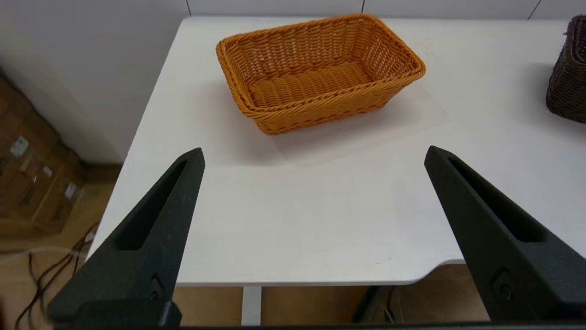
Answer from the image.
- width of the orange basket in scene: 18 cm
